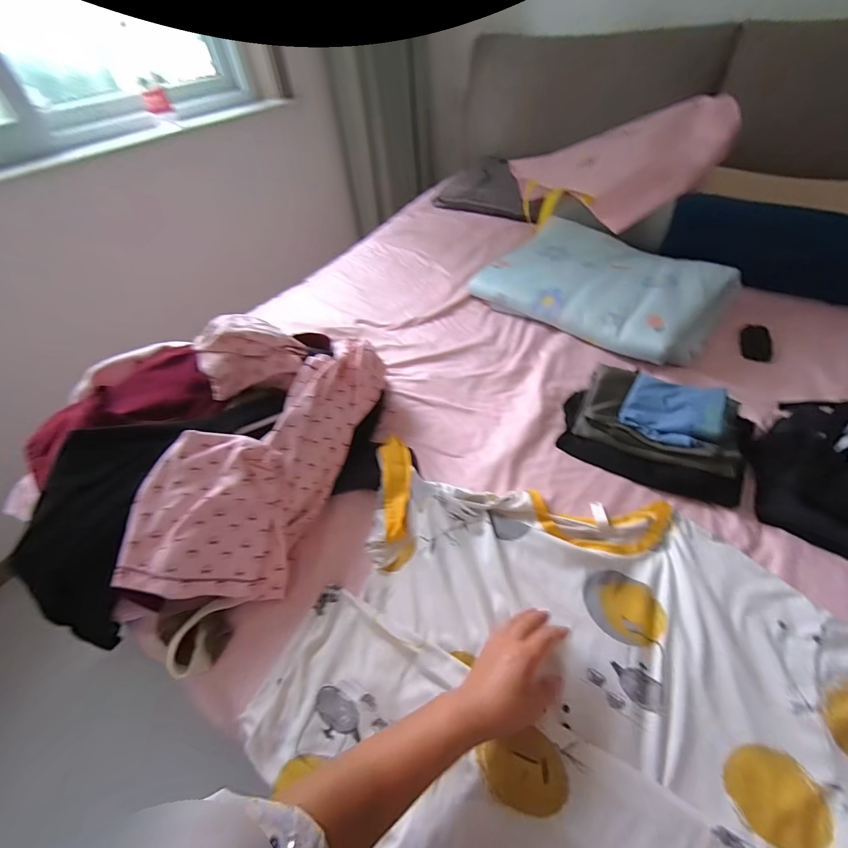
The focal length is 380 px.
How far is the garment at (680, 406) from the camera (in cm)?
63.5
